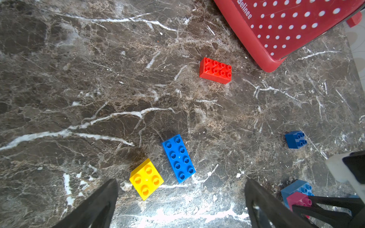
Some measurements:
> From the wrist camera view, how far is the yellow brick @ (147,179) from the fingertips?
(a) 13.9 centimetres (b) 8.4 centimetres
(b) 8.4 centimetres
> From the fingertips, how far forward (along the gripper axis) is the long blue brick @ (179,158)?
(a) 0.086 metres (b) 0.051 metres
(a) 0.086 metres
